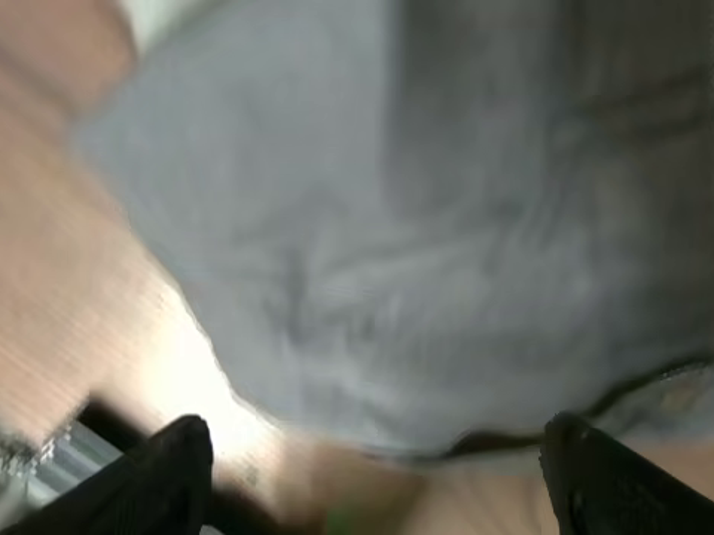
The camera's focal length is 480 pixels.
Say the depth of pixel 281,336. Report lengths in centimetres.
approx. 28.9 centimetres

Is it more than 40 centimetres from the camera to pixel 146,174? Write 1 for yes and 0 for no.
0

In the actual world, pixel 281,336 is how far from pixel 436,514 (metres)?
approx. 0.173 metres

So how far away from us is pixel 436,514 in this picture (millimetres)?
approx. 335 millimetres

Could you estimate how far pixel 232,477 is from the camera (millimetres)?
approx. 334 millimetres

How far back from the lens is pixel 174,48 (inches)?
approx. 9.4 inches

